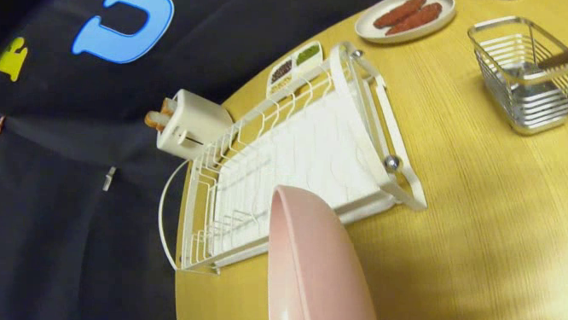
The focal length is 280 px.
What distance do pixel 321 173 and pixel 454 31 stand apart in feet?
1.063

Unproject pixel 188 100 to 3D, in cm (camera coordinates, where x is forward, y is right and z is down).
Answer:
(59.7, -22.1, -16.1)

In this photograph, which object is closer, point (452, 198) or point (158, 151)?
point (452, 198)

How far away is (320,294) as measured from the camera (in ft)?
0.278

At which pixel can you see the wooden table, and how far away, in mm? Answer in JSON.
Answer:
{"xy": [559, 244], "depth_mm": 135}

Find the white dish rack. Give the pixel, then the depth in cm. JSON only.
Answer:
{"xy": [295, 159], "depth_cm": 41.8}

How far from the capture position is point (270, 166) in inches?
17.94

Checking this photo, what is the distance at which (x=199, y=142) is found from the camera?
23.01 inches

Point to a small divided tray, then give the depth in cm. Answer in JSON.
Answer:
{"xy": [295, 62], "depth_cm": 57.9}

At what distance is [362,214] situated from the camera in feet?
0.950

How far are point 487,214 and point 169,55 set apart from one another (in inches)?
33.34

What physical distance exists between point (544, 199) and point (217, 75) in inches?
32.83

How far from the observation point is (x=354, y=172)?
32.6cm

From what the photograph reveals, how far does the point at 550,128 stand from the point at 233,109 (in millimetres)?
679

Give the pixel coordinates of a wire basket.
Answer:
[528,78]

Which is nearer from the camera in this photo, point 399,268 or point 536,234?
point 536,234

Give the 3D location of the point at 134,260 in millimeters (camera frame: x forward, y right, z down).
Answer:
(769, -514, 324)

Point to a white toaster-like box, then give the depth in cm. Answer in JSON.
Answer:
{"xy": [189, 123], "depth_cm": 56.0}

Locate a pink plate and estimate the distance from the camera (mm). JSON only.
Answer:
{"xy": [324, 303], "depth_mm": 82}

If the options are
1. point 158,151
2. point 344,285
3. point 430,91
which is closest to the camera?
point 344,285

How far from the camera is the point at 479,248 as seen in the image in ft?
0.627

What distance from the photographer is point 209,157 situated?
59.7 centimetres

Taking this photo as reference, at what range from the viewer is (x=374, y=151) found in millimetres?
195
